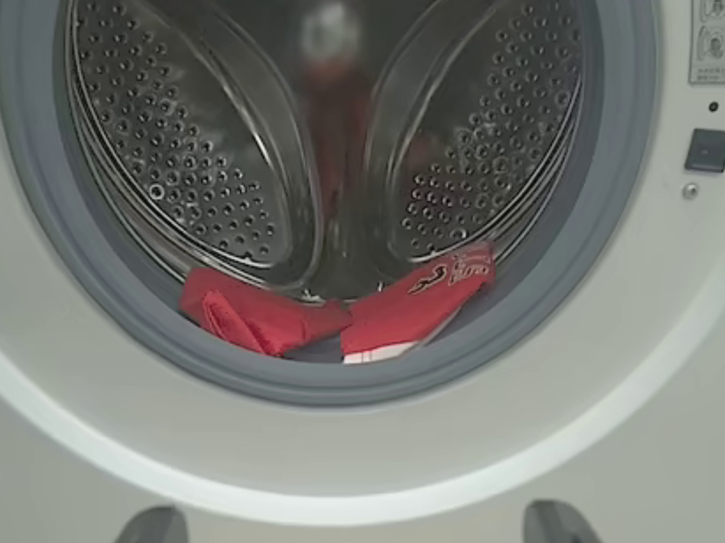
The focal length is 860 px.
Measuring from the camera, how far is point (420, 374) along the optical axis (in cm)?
48.8

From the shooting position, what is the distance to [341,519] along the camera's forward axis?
19.79 inches

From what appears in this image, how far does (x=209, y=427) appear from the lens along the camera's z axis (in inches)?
19.31

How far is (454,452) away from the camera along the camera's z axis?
0.498 meters

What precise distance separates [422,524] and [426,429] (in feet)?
0.209

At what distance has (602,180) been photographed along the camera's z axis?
44.8 centimetres

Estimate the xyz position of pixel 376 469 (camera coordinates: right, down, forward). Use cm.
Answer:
(0.9, 11.7, 49.8)

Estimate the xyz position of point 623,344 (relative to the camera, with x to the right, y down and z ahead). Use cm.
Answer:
(14.4, 4.1, 47.8)

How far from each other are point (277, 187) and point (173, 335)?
111 mm

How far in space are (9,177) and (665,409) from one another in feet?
1.230

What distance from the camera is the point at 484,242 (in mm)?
496

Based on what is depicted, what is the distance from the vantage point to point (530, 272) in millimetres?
465

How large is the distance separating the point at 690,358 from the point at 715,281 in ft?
0.142

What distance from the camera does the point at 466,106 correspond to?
0.505 m

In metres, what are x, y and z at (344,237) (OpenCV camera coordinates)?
(-0.011, -0.019, 0.527)

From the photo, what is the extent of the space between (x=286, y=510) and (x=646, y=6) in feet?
1.069

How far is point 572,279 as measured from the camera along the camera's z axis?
0.467 metres

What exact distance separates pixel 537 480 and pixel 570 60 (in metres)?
0.231
